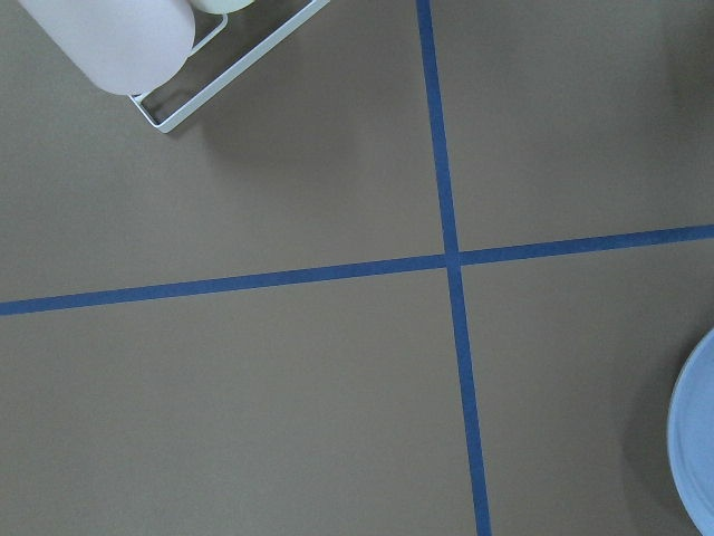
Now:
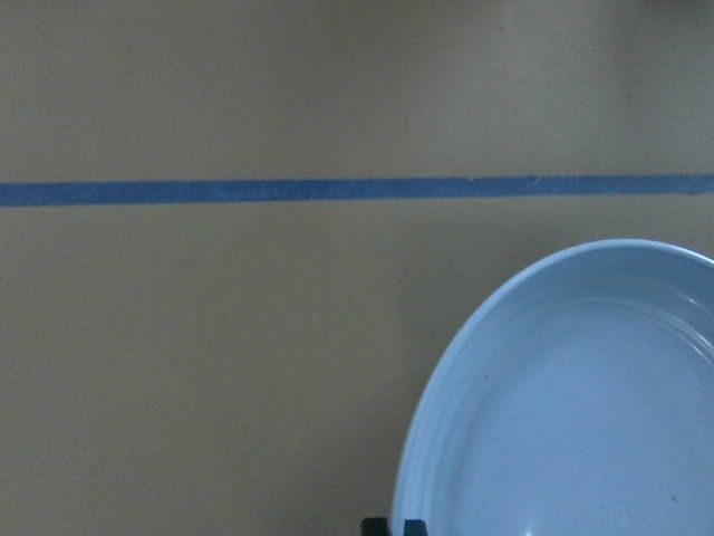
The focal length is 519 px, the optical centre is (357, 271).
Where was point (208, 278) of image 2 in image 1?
[616, 292]
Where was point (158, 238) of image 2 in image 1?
[585, 270]
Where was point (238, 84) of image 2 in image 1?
[623, 166]
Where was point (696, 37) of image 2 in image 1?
out of view
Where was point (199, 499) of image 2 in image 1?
[623, 418]
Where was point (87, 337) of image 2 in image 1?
[552, 330]
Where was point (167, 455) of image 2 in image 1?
[603, 393]
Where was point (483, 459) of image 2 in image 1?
out of view
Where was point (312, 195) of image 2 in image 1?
[677, 235]
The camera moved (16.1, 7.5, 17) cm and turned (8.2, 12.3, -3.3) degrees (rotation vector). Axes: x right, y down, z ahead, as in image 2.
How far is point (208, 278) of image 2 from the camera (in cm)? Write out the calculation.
Same point in image 1: (616, 292)
Lens distortion: small
Corrected for the turn = (616, 292) rotated by (-8.2, -12.3, 3.3) degrees = (488, 374)
Disparity in x = 488 - 208 = 280 px
Pixels from centre = 488 - 357 = 131 px
Depth = (focal length * move right - pixels from centre * move ahead) / disparity = (519 * 16.1 - 131 * 17) / 280 = (8355.9 - 2227) / 280 = 6128.9 / 280 = 21.9 cm
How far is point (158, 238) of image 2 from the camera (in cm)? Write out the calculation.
Same point in image 1: (585, 270)
Lens distortion: small
Corrected for the turn = (585, 270) rotated by (-8.2, -12.3, 3.3) degrees = (461, 352)
Disparity in x = 461 - 158 = 303 px
Pixels from centre = 461 - 357 = 104 px
Depth = (focal length * move right - pixels from centre * move ahead) / disparity = (519 * 16.1 - 104 * 17) / 303 = (8355.9 - 1768) / 303 = 6587.9 / 303 = 21.7 cm
